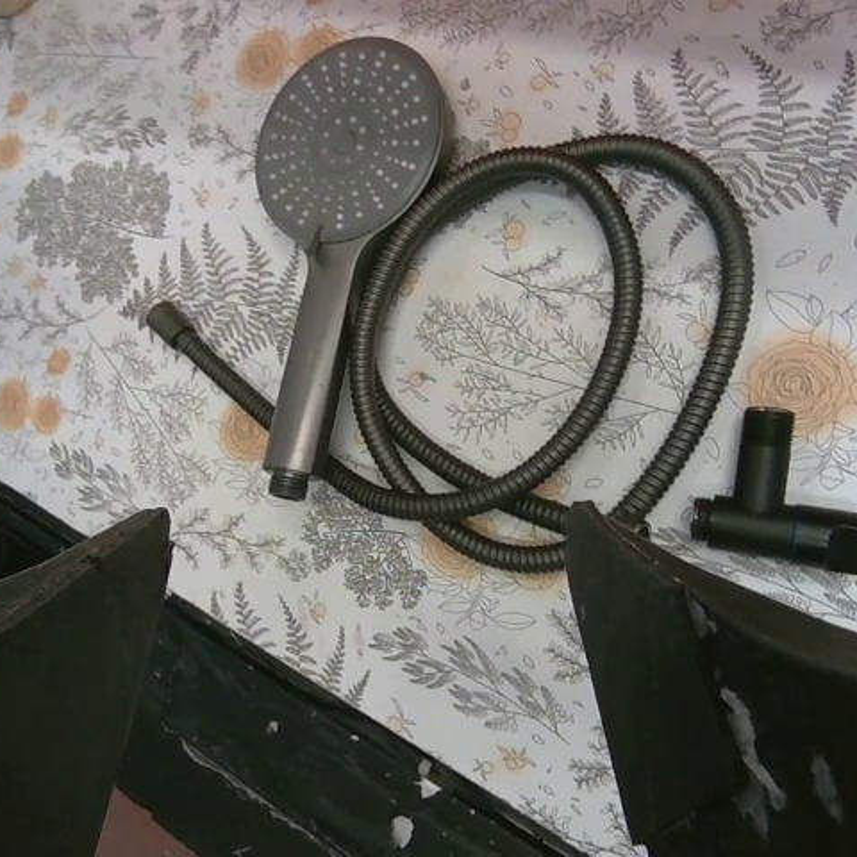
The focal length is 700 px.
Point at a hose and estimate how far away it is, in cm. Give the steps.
Location: (570, 165)
Endpoints: (446, 542), (639, 138)
Apparent size = √((639 - 446)² + (542 - 138)²) = 448 px
True size ≈ 21.6 cm
Depth = focal length × true size / apparent size = 700 × 21.6 / 448 = 33.8 cm
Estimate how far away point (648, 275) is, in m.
0.336
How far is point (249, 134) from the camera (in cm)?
44.6
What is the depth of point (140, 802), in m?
0.438
